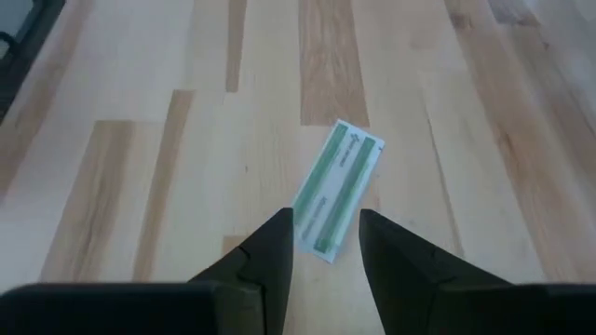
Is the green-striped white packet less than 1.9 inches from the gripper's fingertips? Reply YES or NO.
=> NO
